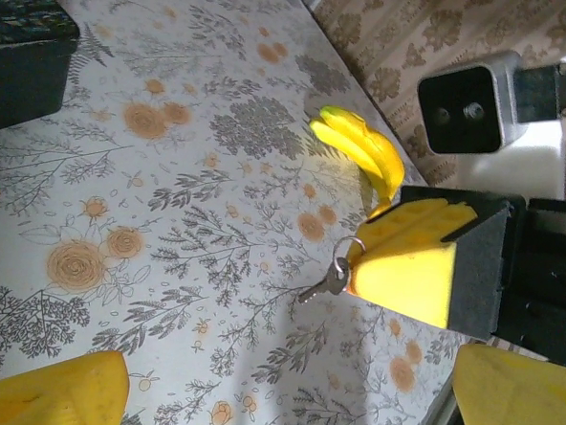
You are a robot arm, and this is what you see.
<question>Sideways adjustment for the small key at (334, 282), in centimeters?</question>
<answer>Right by 1.8 centimeters</answer>
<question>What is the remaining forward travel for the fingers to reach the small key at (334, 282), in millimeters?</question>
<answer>56 millimeters</answer>
